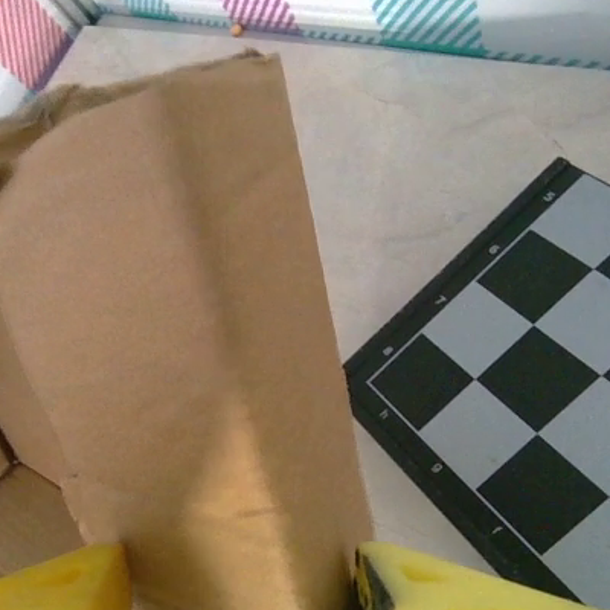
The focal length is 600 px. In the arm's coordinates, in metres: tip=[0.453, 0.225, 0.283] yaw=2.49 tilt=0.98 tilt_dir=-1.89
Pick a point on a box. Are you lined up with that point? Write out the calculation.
Box: at (160, 285)
Spot straight below the gripper: (240, 574)
Error right in the picture ≈ 0.011 m, after correcting for the viewing angle (in raw pixels, the point is left of the landing spot)
Error up in the picture ≈ 0.026 m
Picture right, in the arm's axes = (cos(yaw), sin(yaw)) = (cos(2.49), sin(2.49)) = (-0.795, 0.606)
Picture up, in the arm's axes = (-sin(yaw), cos(yaw)) = (-0.606, -0.795)
Move = error right · picture right + error up · picture up = 0.011 · (-0.795, 0.606) + 0.026 · (-0.606, -0.795) = (-0.025, -0.014) m
Target = tip + move = (0.453, 0.225) + (-0.025, -0.014) = (0.428, 0.211) m
Distance to move = √((-0.025)² + (-0.014)²) = 0.029 m
Lined up (within 0.02 m)? 0.029 ≥ 0.02, so no
